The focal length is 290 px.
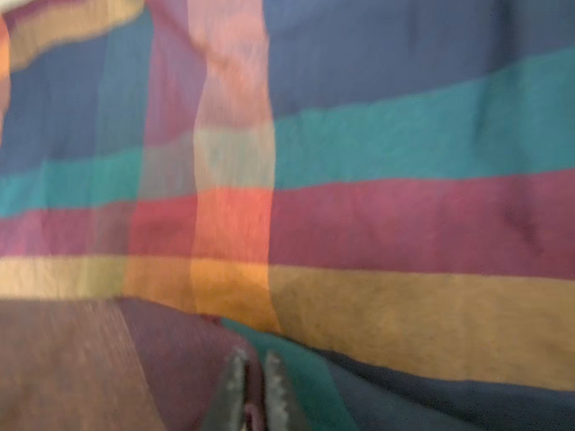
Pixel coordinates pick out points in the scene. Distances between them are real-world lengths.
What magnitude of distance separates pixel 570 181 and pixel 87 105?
27.7cm

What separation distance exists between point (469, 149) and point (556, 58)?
0.112ft

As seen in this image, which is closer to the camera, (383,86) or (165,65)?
(383,86)

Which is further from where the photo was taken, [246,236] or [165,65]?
[165,65]

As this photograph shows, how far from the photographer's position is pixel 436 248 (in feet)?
0.376

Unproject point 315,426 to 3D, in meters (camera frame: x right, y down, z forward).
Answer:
(0.010, 0.076, 0.114)

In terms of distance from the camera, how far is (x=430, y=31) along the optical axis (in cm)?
12.1

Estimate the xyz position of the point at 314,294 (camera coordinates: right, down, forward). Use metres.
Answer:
(0.010, 0.031, 0.125)

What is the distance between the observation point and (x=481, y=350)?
10.7 cm

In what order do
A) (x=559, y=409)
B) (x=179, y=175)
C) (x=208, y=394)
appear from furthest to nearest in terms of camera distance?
1. (x=179, y=175)
2. (x=208, y=394)
3. (x=559, y=409)

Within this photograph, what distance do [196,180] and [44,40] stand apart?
0.750ft

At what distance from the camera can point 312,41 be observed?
0.140m

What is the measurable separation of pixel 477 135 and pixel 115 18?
0.856 ft

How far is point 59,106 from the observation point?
22.0 cm

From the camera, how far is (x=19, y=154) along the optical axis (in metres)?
0.230

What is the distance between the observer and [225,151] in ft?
0.513

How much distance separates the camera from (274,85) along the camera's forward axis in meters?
0.148

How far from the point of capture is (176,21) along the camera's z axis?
0.181 meters

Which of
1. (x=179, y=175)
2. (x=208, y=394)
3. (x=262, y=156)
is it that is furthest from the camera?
(x=179, y=175)

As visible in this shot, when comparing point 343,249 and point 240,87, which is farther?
point 240,87

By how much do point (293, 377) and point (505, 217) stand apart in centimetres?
9.4

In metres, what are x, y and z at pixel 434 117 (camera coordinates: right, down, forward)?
(0.057, -0.037, 0.121)

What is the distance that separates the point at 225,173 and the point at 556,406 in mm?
149
